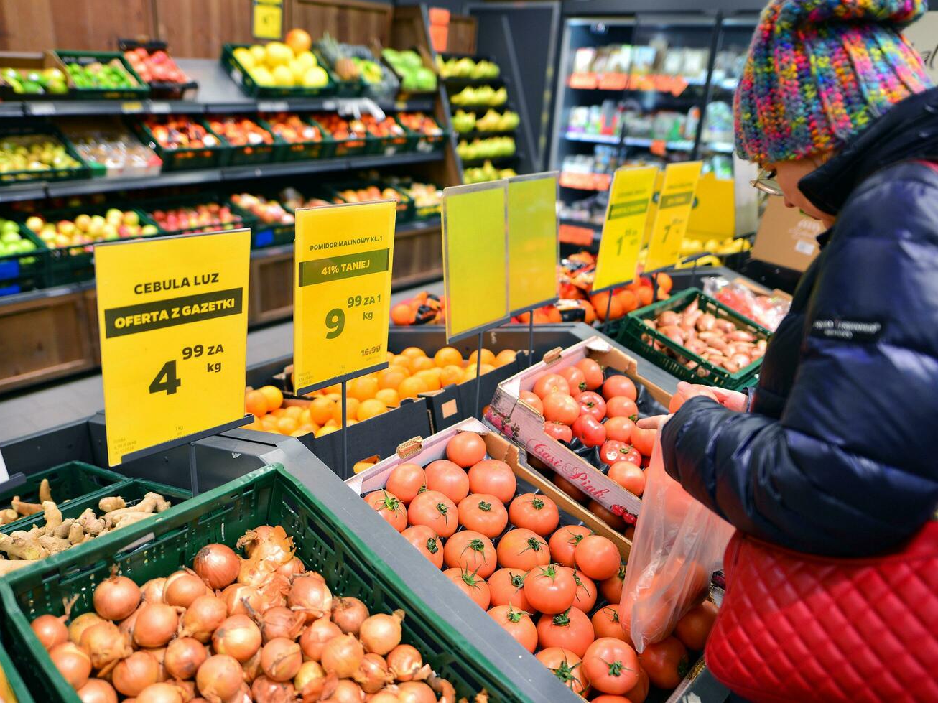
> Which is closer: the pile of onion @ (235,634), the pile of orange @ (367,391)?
The pile of onion is in front.
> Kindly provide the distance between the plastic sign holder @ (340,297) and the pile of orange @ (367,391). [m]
The distance is about 0.455 metres.
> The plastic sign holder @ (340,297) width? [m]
Best guess: 0.120 metres.
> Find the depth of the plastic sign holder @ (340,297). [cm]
Somewhere near 106.0 centimetres.
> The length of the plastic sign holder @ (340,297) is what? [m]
Somewhere around 0.337 metres.
